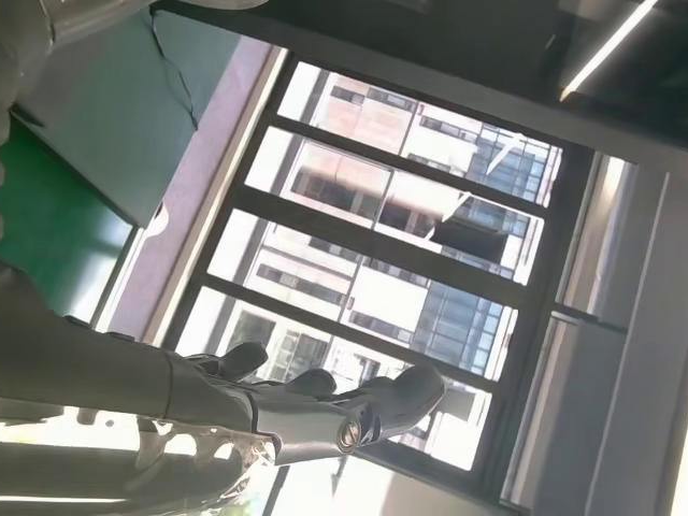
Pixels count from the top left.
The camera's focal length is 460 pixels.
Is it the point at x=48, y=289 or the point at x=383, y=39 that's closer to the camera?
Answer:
the point at x=383, y=39
